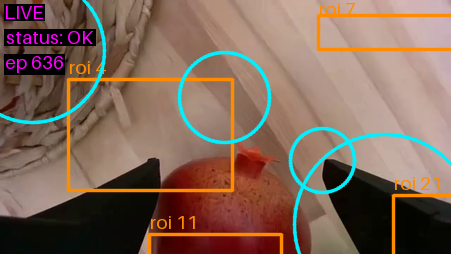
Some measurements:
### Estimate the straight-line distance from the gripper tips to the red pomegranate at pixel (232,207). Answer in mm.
25 millimeters

